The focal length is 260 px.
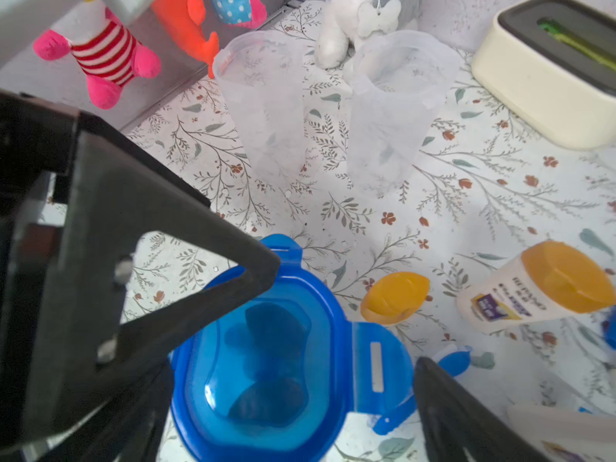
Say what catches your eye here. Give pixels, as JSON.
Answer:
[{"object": "lid", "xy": [266, 360]}]

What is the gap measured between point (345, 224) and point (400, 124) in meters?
0.123

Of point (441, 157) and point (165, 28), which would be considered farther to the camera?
point (165, 28)

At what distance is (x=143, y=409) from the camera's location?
0.076m

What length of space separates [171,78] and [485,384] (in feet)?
1.869

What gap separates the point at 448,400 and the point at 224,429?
0.089m

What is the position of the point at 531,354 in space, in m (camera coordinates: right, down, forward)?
(0.201, 0.103, 0.247)

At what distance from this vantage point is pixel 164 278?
29.1cm

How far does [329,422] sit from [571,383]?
0.838ft

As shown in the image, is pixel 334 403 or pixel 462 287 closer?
pixel 334 403

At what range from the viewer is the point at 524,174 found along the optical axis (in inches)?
12.87

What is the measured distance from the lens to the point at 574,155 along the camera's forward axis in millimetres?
335

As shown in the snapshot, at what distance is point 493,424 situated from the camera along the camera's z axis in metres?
0.068

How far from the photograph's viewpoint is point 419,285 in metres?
0.157

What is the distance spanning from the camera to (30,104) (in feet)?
0.203

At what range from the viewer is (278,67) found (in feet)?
0.749

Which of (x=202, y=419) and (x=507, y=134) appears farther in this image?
(x=507, y=134)

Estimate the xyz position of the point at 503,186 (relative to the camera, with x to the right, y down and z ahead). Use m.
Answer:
(0.233, -0.050, 0.322)
